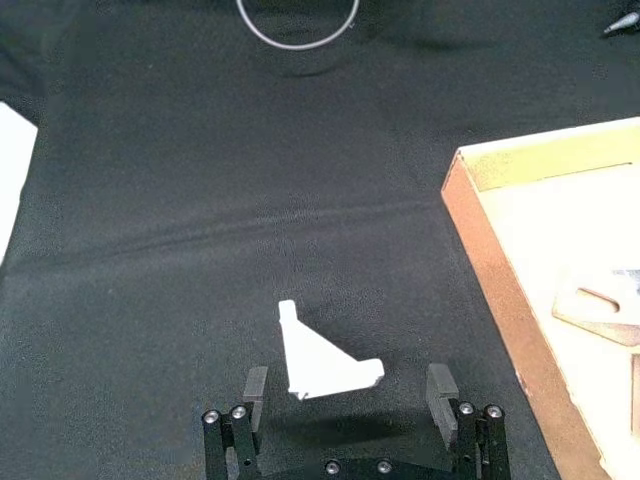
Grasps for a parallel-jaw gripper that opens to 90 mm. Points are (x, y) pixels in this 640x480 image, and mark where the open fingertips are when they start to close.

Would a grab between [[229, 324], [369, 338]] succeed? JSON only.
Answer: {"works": false, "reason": "slips"}

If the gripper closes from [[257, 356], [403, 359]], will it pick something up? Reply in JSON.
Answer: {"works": true}

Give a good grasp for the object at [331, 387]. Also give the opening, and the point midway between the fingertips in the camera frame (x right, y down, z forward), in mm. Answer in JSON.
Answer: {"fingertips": [[261, 348], [399, 362]], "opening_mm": 67, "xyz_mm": [5, 56, 192]}

